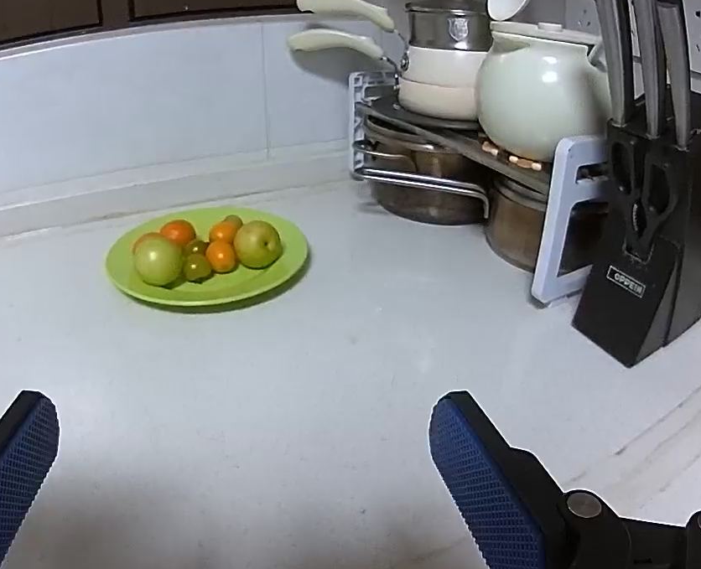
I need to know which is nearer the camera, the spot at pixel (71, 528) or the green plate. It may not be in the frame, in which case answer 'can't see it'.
The spot at pixel (71, 528).

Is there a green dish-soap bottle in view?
No.

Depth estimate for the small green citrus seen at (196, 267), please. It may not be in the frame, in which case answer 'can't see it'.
Approximately 0.500 meters.

